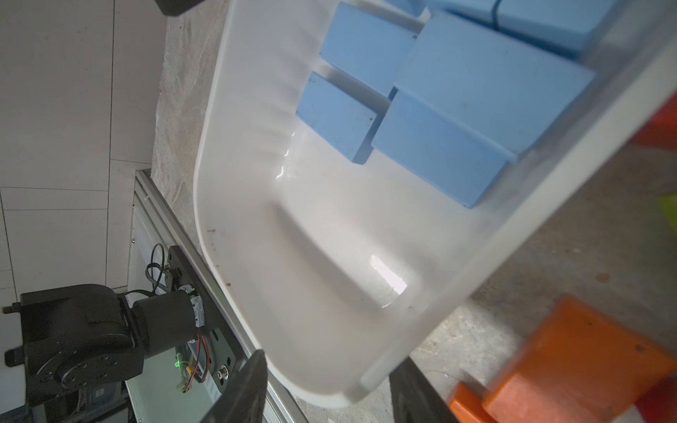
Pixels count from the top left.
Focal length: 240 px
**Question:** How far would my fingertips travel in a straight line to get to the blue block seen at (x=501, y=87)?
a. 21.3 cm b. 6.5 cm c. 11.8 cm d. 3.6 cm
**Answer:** c

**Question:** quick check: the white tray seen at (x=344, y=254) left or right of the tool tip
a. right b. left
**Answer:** a

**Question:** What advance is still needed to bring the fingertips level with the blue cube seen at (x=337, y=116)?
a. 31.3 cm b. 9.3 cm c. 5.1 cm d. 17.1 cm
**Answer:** b

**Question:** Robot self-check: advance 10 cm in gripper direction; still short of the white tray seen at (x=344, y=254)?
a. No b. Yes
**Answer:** a

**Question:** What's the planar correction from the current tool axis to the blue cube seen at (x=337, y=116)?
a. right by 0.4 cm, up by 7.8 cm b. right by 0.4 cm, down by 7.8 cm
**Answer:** a

